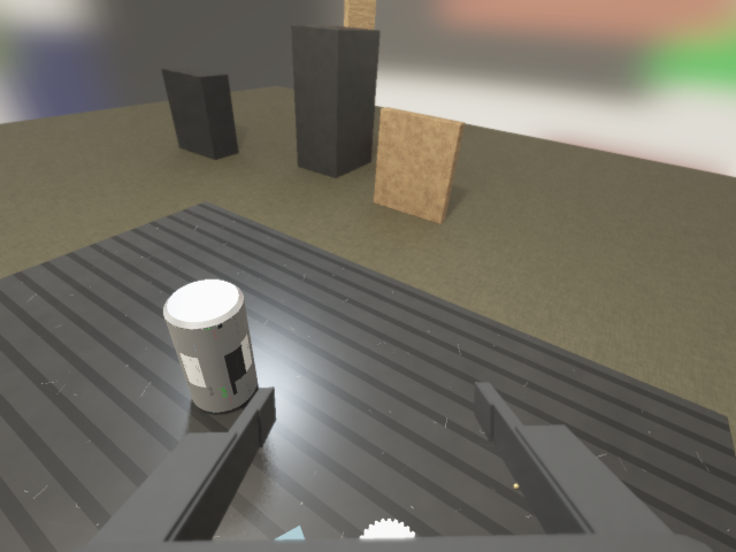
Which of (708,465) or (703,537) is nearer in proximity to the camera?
(703,537)

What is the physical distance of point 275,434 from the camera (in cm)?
35.6

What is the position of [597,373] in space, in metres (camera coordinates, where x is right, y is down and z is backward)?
(0.277, 0.117, -0.446)

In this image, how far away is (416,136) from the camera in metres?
2.030

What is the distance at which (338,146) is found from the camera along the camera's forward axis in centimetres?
258.9

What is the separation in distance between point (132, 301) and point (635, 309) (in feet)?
6.256

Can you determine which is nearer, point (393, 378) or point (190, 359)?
point (190, 359)

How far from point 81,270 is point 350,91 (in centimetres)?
231.3

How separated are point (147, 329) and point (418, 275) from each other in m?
1.403

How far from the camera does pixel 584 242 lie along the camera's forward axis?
2.147 metres

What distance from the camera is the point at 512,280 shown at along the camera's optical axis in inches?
70.10

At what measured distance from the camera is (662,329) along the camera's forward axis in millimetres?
1553

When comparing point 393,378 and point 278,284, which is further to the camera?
point 278,284

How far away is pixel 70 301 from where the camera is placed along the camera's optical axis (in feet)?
1.600

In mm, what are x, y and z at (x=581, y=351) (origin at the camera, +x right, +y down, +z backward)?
(819, 289, -1416)

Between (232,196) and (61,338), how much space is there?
206.0 cm

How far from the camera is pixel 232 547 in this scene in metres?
0.061
